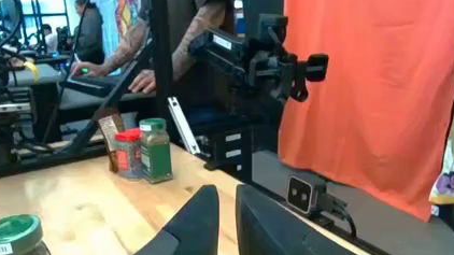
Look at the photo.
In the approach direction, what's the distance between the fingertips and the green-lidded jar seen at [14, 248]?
4.7 in.
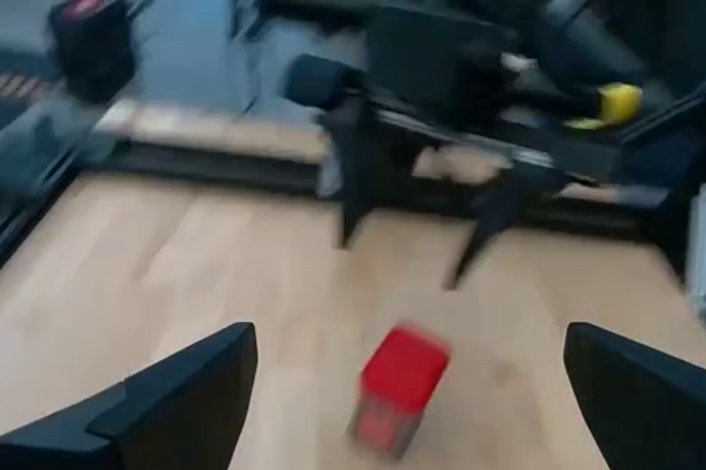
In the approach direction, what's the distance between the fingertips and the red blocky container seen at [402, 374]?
6.7 in.
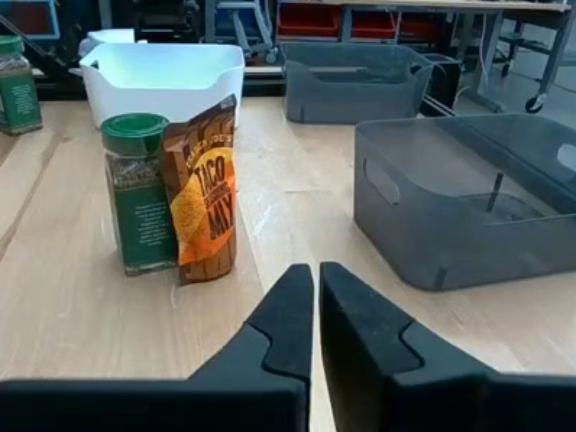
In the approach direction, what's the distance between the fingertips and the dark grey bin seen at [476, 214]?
6.7 in.
